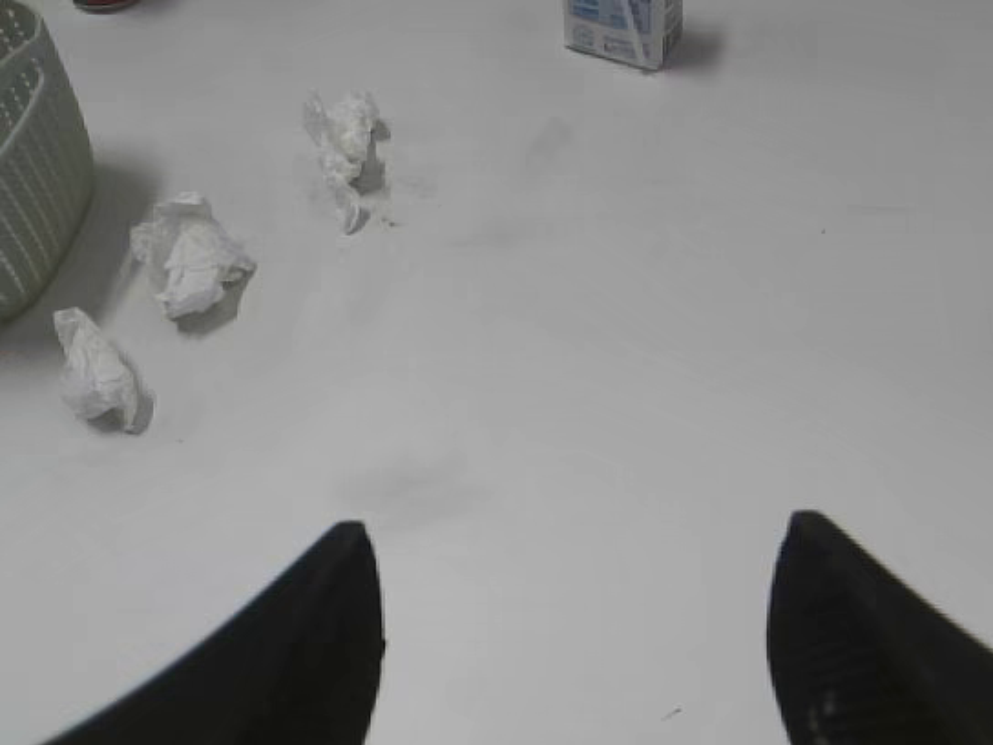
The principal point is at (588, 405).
I'm trying to figure out where the white tissue-paper wad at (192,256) is compared to the tips of the gripper fingers. Can you give me x, y, z in cm? The axes follow the camera: x forward, y right, z down.

[30.7, -18.7, -9.6]

